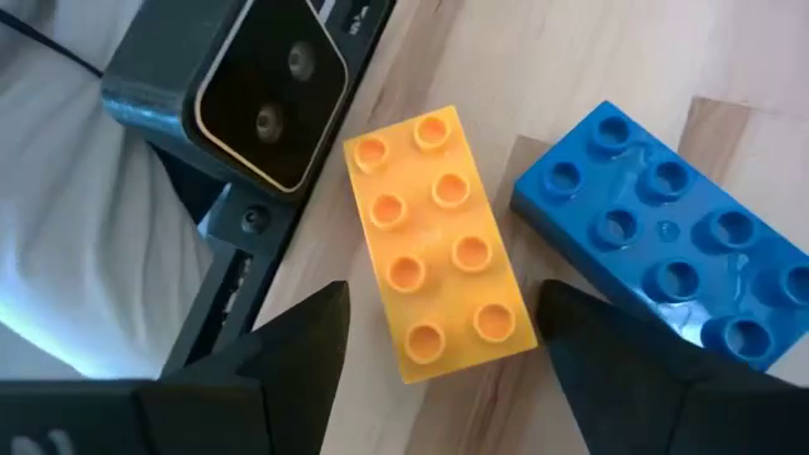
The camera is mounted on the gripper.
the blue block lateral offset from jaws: right: 39 millimetres
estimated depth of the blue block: 81 millimetres
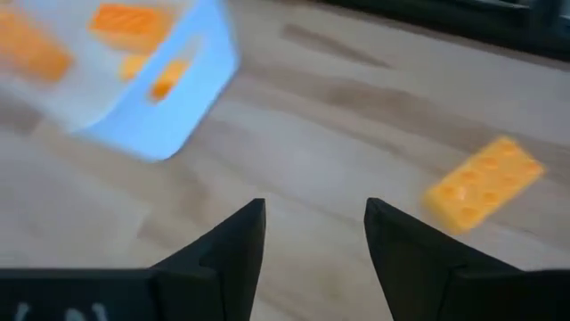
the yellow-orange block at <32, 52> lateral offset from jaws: left: 229 millimetres
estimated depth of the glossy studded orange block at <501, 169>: 174 millimetres
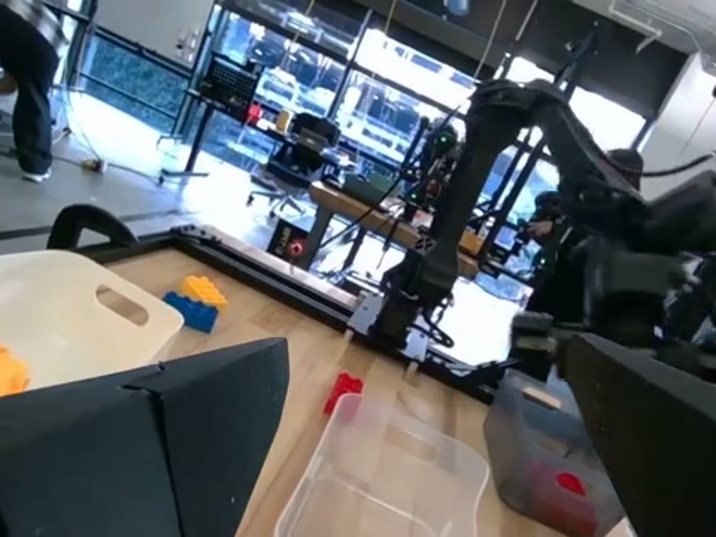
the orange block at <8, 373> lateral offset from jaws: left: 242 millimetres
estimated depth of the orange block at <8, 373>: 293 millimetres
